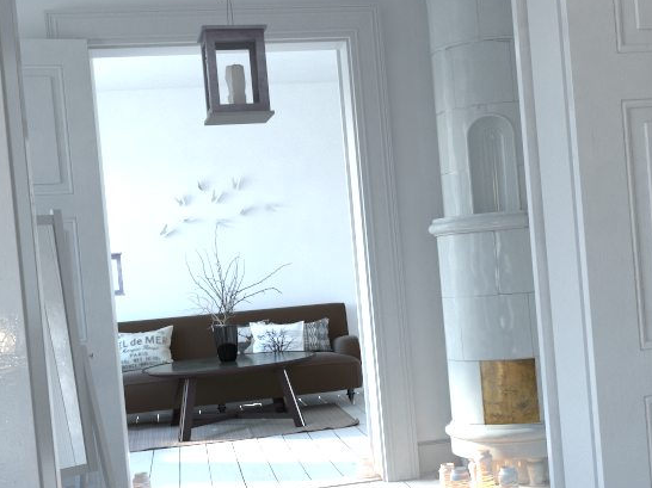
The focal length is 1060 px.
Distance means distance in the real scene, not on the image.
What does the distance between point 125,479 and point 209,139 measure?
467 centimetres

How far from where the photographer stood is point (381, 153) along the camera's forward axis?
18.2ft

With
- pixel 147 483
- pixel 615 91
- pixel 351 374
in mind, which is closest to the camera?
pixel 615 91

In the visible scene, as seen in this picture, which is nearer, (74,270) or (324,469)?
(74,270)

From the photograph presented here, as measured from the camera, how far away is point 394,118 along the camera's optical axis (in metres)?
5.62

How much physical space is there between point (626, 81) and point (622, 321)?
58cm

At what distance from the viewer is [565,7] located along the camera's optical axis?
2.49 meters

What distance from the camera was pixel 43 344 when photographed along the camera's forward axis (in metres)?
2.64

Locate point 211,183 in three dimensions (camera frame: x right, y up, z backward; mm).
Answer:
(-986, 528, -9442)

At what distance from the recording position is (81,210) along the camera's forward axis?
5279mm

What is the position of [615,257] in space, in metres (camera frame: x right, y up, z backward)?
(0.69, -0.03, -2.49)

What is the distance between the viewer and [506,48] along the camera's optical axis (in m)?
5.11

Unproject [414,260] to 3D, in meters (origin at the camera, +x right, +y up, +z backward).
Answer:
(0.47, -0.09, -5.60)

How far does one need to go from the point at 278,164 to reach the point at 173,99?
105 centimetres

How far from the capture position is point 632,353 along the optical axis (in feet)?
8.16

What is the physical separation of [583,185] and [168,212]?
7175 millimetres

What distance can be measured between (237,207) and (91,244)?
4204 mm

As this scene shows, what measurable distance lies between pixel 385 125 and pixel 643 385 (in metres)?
3.24

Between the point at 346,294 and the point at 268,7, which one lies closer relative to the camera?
the point at 268,7

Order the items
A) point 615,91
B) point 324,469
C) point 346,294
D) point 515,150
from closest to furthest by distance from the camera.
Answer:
point 615,91 → point 515,150 → point 324,469 → point 346,294

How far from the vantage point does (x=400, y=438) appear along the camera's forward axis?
18.1 feet

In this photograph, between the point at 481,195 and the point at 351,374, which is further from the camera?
the point at 351,374

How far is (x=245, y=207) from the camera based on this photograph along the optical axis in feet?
31.1
